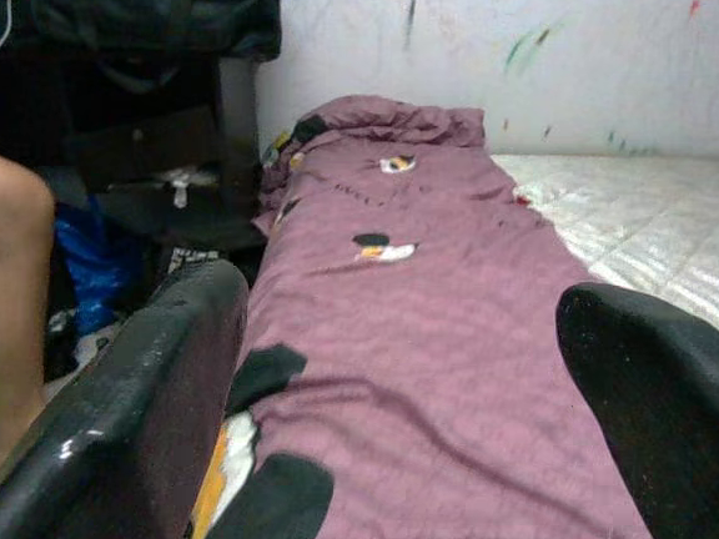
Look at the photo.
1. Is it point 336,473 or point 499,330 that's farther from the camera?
point 499,330
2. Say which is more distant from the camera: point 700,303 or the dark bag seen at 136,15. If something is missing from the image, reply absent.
dark bag seen at 136,15
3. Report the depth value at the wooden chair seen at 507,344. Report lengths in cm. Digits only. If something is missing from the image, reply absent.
absent
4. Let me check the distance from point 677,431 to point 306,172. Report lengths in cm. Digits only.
104.0
